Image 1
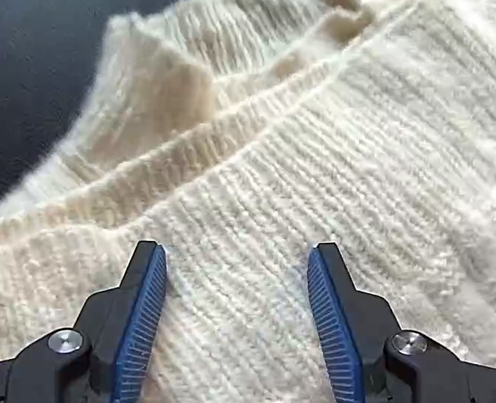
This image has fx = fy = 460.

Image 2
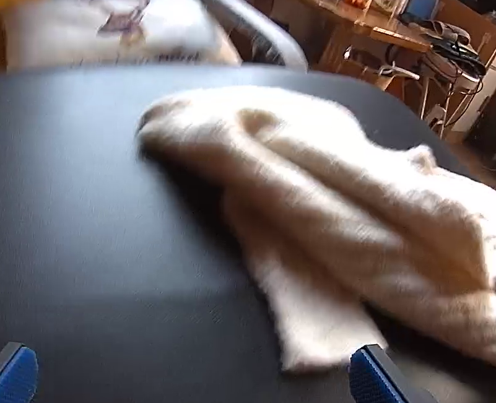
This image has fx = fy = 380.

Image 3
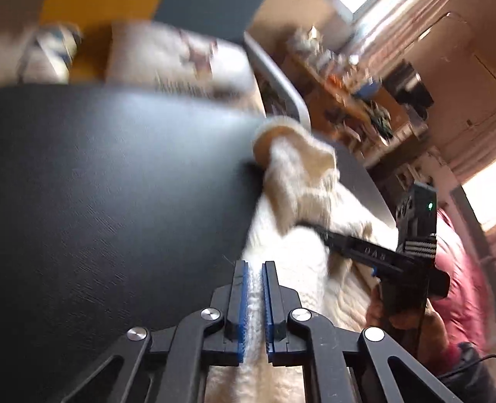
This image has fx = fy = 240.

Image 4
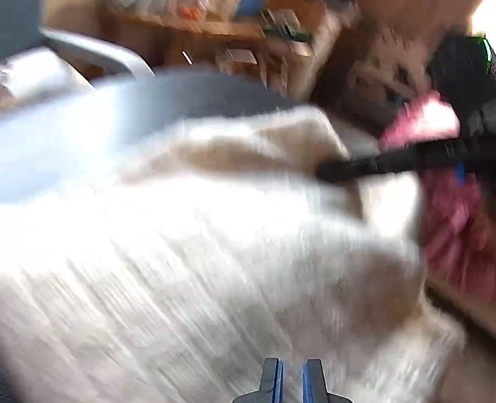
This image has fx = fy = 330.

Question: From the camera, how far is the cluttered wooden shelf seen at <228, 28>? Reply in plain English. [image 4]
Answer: Its depth is about 121.5 cm.

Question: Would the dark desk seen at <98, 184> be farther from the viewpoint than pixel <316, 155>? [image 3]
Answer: No.

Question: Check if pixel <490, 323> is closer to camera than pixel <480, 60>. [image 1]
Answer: Yes.

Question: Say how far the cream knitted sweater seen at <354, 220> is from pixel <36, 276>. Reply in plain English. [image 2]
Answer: Best guess: 22.4 cm.

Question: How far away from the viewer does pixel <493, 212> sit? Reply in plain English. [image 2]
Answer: Roughly 44.3 cm from the viewpoint.

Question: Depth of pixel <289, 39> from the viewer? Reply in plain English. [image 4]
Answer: About 162.2 cm from the camera.

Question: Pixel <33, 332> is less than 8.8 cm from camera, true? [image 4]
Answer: No.

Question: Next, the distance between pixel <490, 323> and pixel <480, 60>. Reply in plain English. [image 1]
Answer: They're about 11.3 cm apart.

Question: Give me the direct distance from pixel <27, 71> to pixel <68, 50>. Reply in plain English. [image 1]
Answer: Somewhere around 2.0 cm.

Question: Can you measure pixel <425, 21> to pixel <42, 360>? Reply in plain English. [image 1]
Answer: About 19.5 cm.

